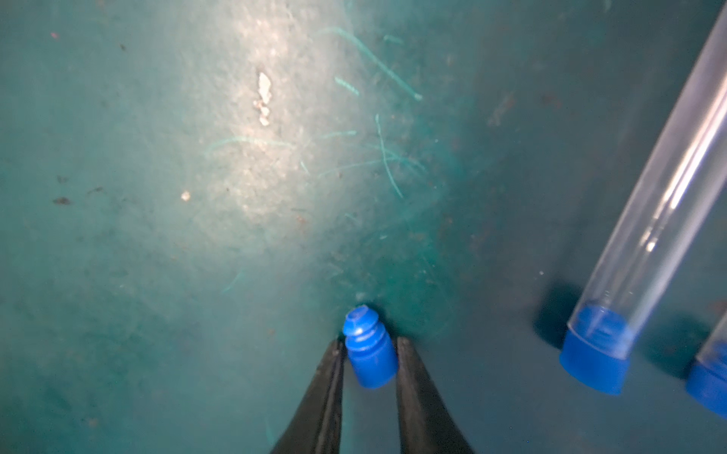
<question>From the camera's angle, does the tube near (619,313) head right if it's pushed at the blue stopper near (369,345)?</question>
<answer>no</answer>
<question>If the tube near (619,313) is dragged toward the blue stopper near (369,345), which side of the tube near (619,313) leads, left or right?</question>
<answer>left</answer>
